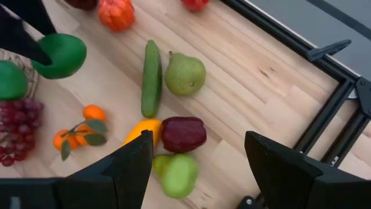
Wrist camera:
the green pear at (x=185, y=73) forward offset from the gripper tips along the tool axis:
24.1 cm
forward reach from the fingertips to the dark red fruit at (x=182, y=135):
19.3 cm
